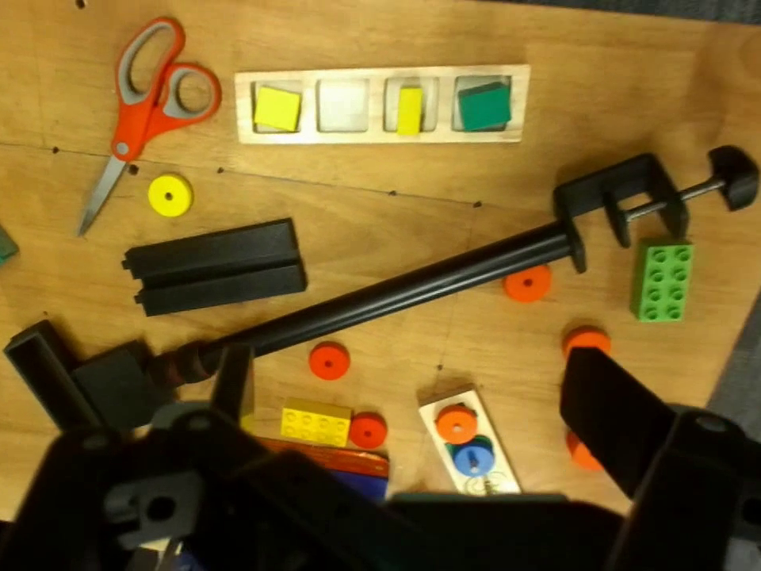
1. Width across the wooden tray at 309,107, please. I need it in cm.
Close to 5.5 centimeters.
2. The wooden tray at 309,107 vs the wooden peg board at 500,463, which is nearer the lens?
Pretty sure it's the wooden tray.
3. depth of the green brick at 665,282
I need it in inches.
17.3 inches from the camera.
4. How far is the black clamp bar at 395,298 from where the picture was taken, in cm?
Maybe 47.2 centimeters.
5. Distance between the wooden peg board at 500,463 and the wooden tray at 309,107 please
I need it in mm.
The distance is about 369 millimeters.
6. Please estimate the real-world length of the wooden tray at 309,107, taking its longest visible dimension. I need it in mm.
around 217 millimeters
